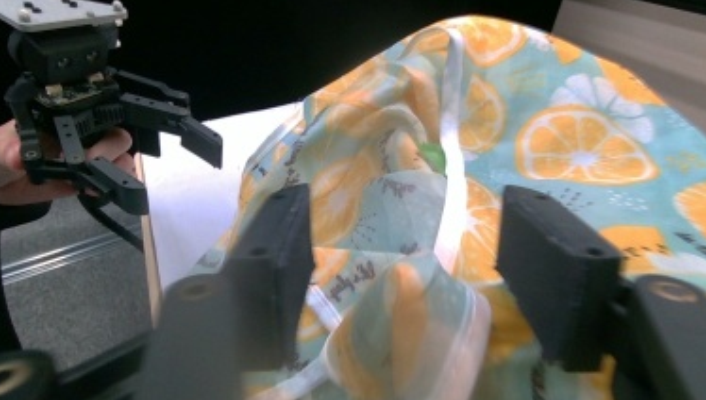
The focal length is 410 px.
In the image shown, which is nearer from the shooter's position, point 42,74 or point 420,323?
point 420,323

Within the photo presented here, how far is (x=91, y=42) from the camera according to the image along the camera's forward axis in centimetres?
26.7

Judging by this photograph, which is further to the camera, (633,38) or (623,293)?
(633,38)

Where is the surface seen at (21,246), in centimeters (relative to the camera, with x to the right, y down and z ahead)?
(-109.9, 15.3, 140.4)

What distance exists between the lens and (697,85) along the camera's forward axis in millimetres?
1228

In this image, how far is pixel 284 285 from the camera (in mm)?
74

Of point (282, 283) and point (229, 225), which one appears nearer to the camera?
point (282, 283)

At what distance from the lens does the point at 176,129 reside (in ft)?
0.95

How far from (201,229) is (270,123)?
0.710ft

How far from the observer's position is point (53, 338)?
1.13 metres

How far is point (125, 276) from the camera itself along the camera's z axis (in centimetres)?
130.5

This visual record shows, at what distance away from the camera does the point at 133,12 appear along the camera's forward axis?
89.6 cm

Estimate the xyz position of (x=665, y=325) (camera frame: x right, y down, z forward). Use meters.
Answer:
(0.045, 0.018, 0.057)

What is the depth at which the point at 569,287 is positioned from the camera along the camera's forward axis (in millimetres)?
73

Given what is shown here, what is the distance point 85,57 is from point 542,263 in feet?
1.00

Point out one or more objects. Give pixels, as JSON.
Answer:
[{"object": "pale handle strap", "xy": [455, 191]}]

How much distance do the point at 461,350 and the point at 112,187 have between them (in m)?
0.22

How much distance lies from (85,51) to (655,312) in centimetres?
32.1
